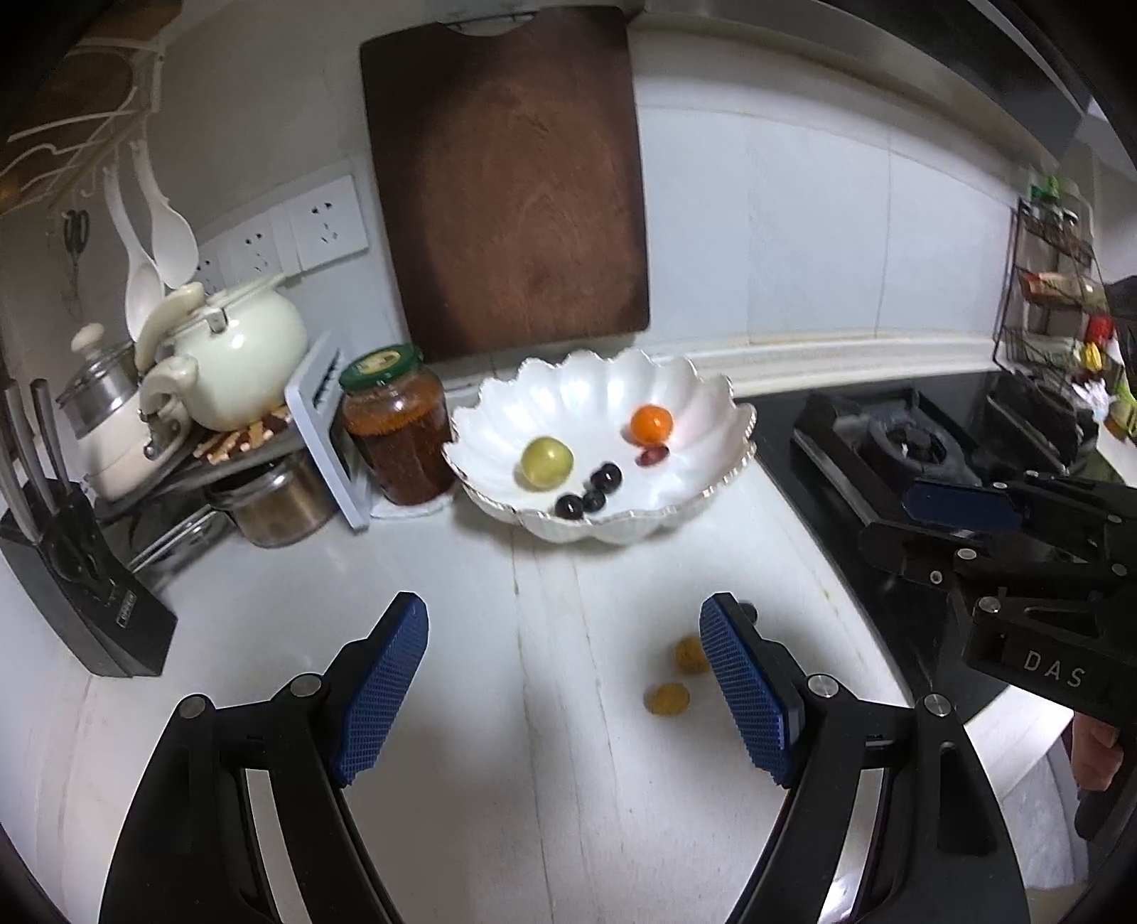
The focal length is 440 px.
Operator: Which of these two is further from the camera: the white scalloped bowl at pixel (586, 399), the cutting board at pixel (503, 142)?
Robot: The white scalloped bowl
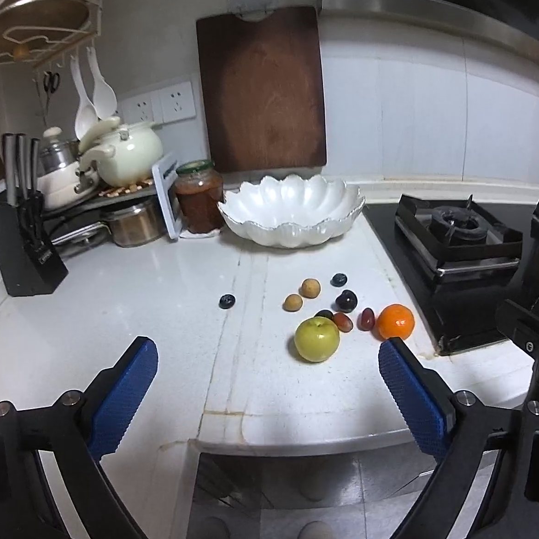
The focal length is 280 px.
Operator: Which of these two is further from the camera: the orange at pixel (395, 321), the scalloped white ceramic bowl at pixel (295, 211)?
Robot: The scalloped white ceramic bowl
